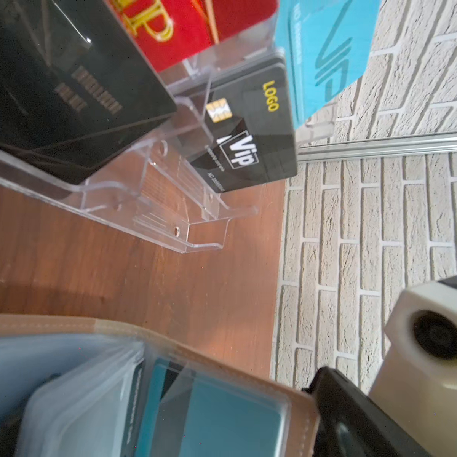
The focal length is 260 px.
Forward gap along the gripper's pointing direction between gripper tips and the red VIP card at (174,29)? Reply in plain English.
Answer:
The fingertips would come level with the red VIP card at (174,29) after a forward move of 3.4 centimeters.
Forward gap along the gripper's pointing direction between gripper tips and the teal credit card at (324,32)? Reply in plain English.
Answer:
The fingertips would come level with the teal credit card at (324,32) after a forward move of 8.1 centimeters.
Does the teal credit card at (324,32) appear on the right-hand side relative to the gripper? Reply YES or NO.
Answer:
YES
